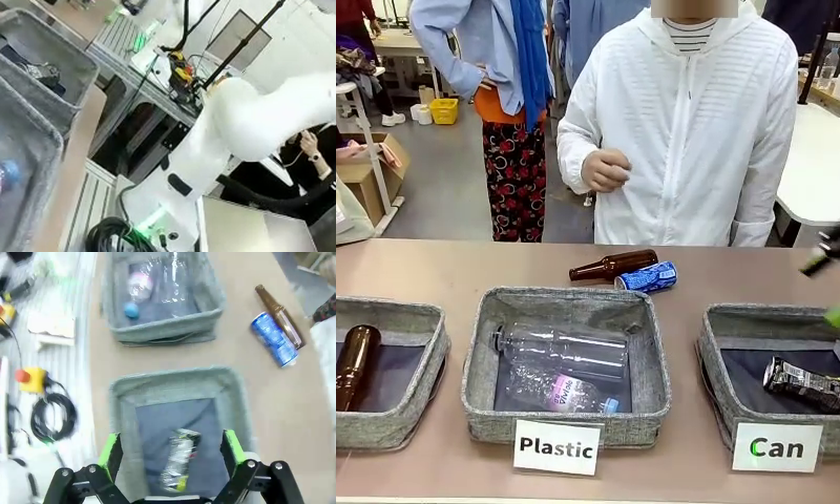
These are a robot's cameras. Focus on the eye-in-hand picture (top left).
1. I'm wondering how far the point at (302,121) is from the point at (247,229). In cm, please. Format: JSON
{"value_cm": 42}
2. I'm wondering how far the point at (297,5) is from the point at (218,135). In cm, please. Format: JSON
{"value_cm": 254}
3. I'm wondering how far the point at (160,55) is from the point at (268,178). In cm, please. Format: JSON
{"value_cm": 88}
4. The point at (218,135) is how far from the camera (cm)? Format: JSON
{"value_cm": 88}
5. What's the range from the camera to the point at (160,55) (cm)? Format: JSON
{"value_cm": 195}
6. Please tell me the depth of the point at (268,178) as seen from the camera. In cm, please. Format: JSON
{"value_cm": 228}
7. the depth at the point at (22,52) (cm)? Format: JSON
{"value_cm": 90}
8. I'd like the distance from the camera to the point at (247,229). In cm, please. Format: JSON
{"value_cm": 112}
